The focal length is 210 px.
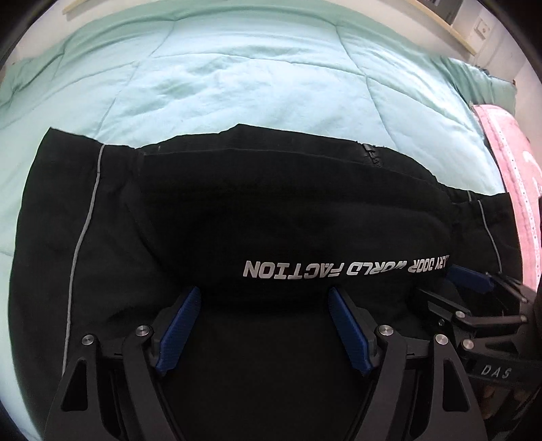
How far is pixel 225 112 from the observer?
7.36 inches

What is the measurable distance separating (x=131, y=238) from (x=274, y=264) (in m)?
0.092

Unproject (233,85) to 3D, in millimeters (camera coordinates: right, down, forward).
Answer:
(-42, -170, 205)

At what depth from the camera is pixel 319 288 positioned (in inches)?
4.38

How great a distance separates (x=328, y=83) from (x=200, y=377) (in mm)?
334

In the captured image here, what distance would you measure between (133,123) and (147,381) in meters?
0.239

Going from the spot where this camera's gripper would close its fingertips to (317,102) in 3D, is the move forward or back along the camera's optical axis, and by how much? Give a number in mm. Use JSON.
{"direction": "forward", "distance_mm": 79}

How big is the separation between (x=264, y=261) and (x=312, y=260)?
2.4 cm

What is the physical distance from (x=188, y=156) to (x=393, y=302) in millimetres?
157

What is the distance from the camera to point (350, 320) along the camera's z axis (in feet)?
0.274

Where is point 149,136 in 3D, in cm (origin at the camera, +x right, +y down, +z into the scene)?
(-12.1, -9.3, 17.3)

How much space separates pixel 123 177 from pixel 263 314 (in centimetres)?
13.5

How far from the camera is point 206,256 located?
0.101 metres

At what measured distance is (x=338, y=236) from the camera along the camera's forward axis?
10.5 cm

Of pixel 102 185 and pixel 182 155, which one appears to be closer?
pixel 182 155

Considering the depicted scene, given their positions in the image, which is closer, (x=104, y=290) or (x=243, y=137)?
(x=104, y=290)

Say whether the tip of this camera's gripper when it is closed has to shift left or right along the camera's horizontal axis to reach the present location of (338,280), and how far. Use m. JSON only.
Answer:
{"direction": "right", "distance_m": 0.039}

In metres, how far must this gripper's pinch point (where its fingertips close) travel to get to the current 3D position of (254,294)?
0.023

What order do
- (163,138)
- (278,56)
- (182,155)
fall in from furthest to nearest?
1. (278,56)
2. (163,138)
3. (182,155)

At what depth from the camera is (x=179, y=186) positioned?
0.289 feet

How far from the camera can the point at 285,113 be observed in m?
0.195

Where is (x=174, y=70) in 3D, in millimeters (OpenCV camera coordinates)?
(-132, -222, 209)

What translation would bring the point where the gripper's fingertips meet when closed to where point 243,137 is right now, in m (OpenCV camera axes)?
(-0.019, -0.104, 0.018)

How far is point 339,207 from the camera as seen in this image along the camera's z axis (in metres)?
0.104

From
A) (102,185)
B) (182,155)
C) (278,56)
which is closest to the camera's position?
(182,155)

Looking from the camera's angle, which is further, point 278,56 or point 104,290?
point 278,56

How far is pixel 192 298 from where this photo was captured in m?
0.100
